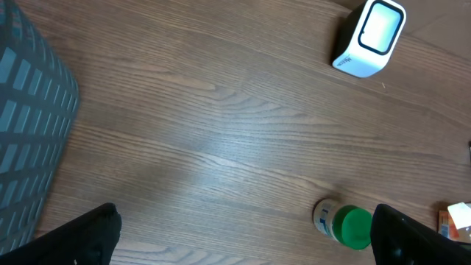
Counting only the direction the gripper points, the bottle @ (342, 220) is ahead of the jaw tips by 20.4 cm.
The sideways correction needed to align the end effector with the bottle @ (342, 220) is 16.6 cm right.
Compared with the fingertips, the grey basket @ (40, 100) sits off to the side by 19.7 cm left.
In the camera picture, the jaws need to travel toward the bottle @ (342, 220) by going down.
The forward offset of the grey basket @ (40, 100) from the gripper's fingertips along the gripper's axis is 15.6 cm.
